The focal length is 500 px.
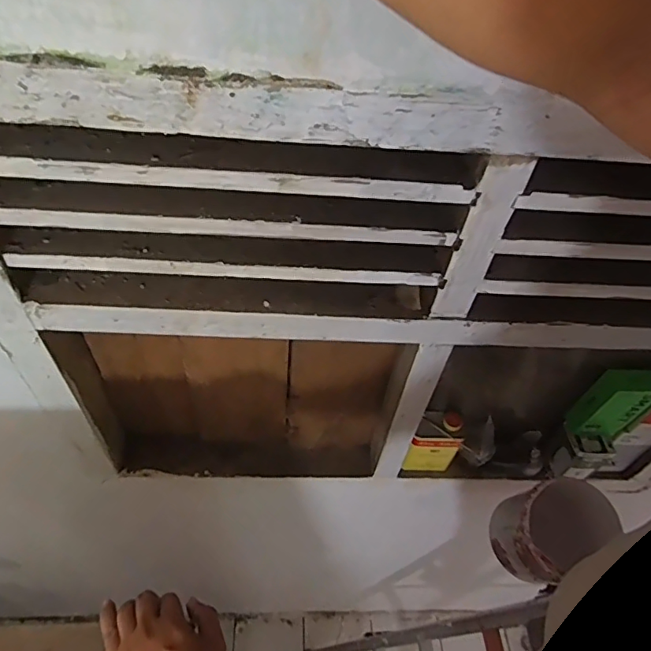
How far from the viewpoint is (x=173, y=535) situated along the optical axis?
212.3cm

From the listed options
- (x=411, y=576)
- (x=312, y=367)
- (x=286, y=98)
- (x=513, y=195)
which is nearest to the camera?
(x=286, y=98)

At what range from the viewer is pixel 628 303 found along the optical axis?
0.697 meters

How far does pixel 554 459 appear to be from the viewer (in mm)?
1215

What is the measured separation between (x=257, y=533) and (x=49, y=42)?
7.436 feet

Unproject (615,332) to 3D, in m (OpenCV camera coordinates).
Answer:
(0.435, 0.011, 0.753)

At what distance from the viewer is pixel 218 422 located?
3.592 ft

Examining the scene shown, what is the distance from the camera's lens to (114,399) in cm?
100.9

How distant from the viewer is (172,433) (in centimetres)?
109.1

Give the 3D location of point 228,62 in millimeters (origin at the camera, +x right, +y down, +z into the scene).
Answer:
(-84, -227, 433)

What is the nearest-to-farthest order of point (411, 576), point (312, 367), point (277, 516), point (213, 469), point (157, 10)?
point (157, 10) → point (312, 367) → point (213, 469) → point (411, 576) → point (277, 516)

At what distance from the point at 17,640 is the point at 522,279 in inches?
27.84

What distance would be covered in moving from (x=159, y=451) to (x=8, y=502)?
0.810 metres

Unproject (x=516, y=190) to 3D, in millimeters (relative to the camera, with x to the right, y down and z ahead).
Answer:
(211, -149, 553)

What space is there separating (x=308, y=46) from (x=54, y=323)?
0.511 meters

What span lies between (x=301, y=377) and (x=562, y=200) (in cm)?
56.7

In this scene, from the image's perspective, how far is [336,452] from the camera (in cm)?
118.5

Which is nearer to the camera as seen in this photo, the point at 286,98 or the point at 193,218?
the point at 286,98

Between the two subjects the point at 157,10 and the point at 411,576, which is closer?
the point at 157,10

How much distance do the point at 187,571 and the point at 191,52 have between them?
2.264m

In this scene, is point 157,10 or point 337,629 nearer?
point 157,10

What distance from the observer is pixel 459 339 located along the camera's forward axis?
746 millimetres

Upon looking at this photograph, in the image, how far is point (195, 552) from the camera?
7.283 ft
